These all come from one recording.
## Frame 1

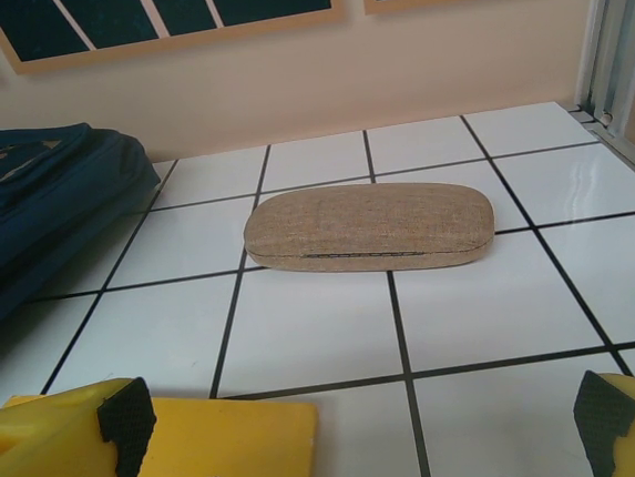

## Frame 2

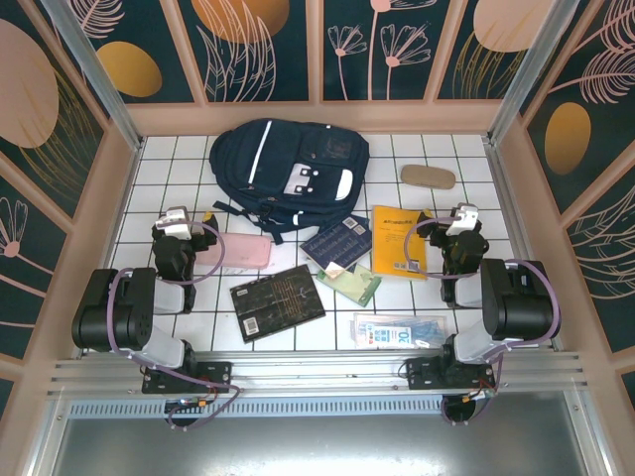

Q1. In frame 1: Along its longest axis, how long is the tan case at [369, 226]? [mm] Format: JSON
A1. {"value_mm": 158}

